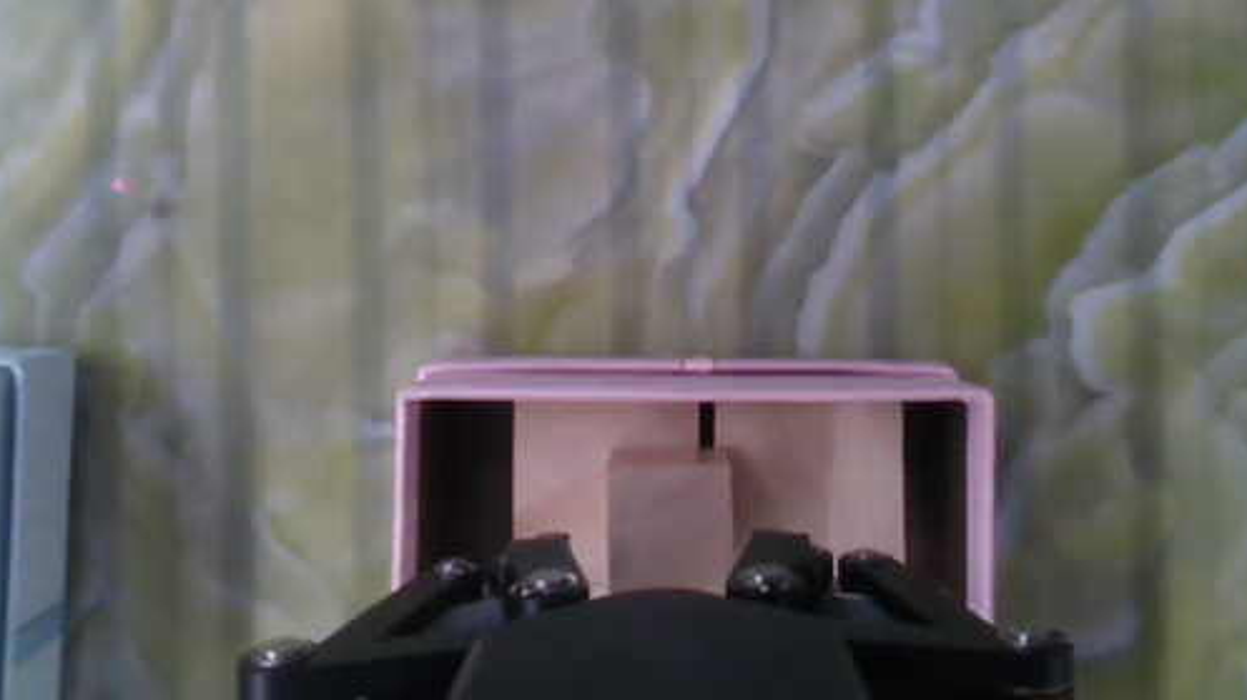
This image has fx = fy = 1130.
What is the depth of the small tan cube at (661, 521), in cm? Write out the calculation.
Physical size ≈ 2.9 cm
Endpoints: (608, 521), (731, 521)
Apparent size = 731 - 608 = 123 px
Distance = focal length · physical size / apparent size = 1130 · 2.9 / 123 = 26.6 cm
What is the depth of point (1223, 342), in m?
0.35
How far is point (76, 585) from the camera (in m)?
0.34
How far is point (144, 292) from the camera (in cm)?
34.6
